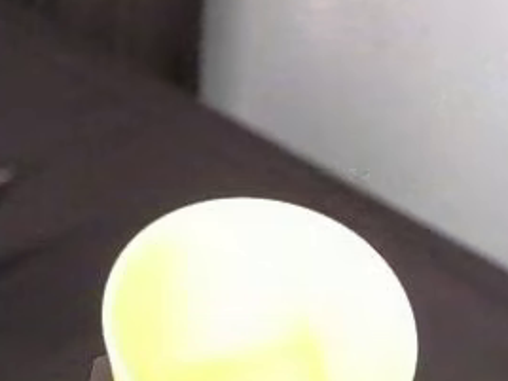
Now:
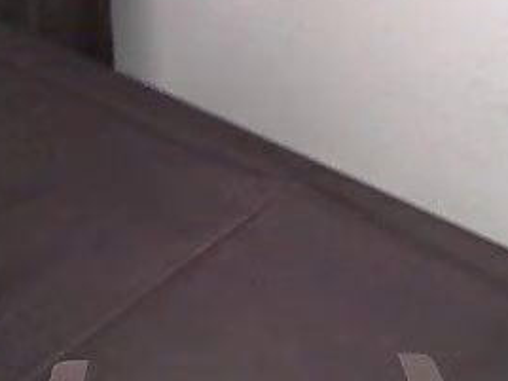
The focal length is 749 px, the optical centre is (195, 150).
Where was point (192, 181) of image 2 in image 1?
hidden
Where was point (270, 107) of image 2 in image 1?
[350, 148]
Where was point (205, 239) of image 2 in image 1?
hidden
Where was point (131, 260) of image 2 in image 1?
hidden
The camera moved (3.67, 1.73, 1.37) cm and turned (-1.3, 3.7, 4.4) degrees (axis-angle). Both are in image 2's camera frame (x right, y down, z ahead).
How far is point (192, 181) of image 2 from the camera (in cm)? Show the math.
Match in image 1: hidden, so can't triangulate
Depth ≈ 50.2 cm
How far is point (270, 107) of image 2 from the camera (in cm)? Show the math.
Match in image 1: (350, 148)
Lens distortion: small
With the camera's turn undone = (350, 148) rotated by (1.3, -3.7, -4.4) degrees = (299, 121)
Parallax in x = 299 - 270 = 29 px
Pixels from centre = 299 - 195 = 104 px
Depth = (focal length × move right - pixels from centre × move ahead) / parallax = (749 × 3.67 - 104 × 1.37) / 29 = (2748.83 - 142.48) / 29 = 2606.35 / 29 = 89.9 cm
